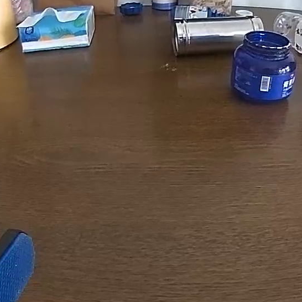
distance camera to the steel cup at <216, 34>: 53.5 centimeters
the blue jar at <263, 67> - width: 8.5 centimeters
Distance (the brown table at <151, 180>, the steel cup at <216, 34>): 29.9 centimeters
